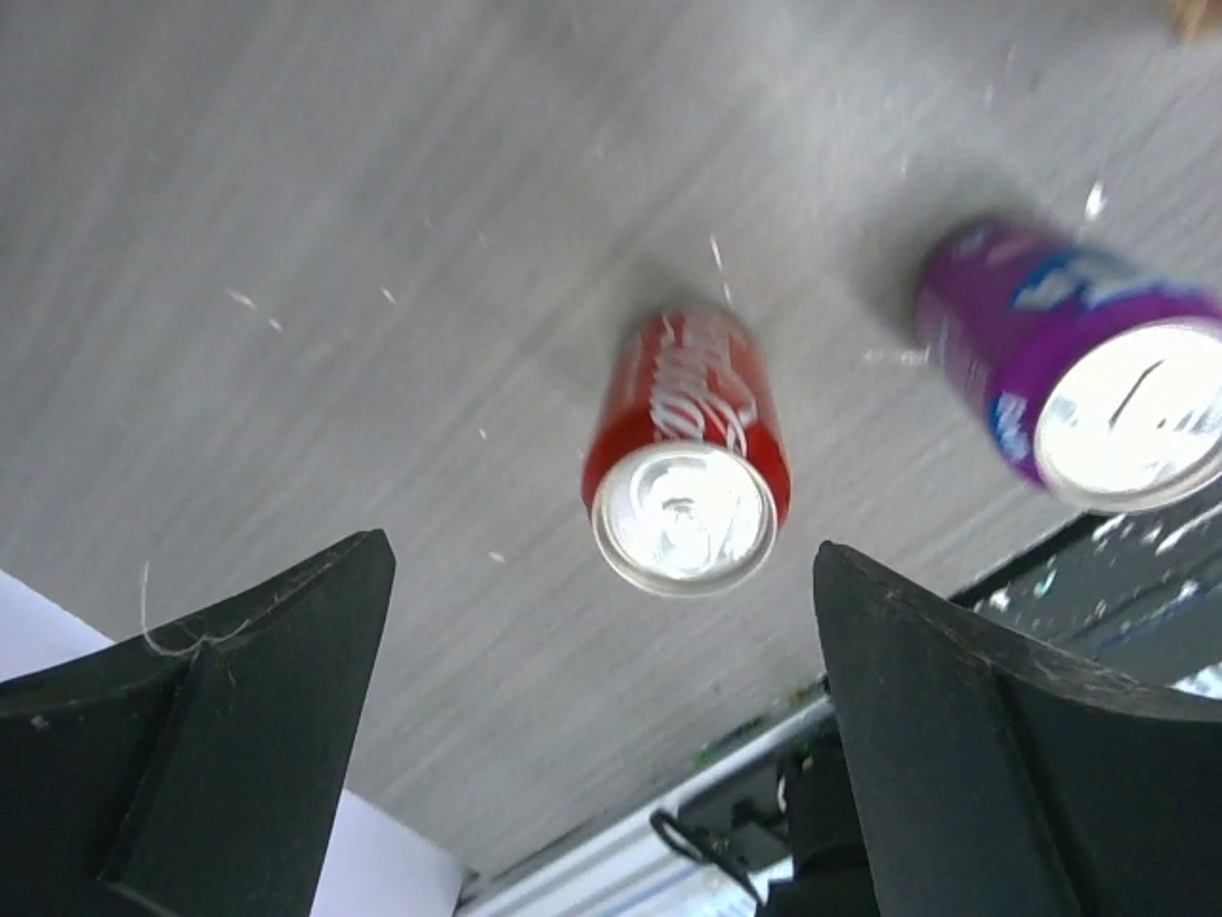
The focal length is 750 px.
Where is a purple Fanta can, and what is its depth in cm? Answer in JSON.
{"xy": [1083, 354], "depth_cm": 18.6}
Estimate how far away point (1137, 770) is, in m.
0.058
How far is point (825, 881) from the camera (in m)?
0.315
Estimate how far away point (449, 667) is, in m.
0.420
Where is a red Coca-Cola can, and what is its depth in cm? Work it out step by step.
Location: (684, 482)
Edges: (584, 474), (778, 432)
Size in the image = sqrt((778 - 584)^2 + (474 - 432)^2) = 198 px
Actual size ≈ 6.0 cm
Depth = focal length * actual size / size in the image = 750 * 6.0 / 198 = 22.7 cm
